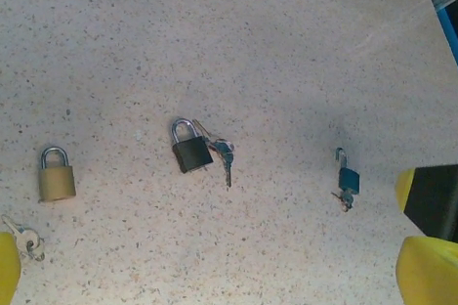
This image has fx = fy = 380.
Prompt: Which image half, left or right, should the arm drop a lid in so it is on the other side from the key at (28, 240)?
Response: right

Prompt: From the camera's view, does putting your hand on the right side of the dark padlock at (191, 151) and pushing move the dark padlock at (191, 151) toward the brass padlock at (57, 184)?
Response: yes

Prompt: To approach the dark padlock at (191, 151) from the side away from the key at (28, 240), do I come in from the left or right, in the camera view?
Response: right

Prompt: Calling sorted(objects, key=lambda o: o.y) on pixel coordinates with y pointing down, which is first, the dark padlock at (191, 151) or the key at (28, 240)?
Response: the dark padlock

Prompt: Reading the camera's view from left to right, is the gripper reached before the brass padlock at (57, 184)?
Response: no

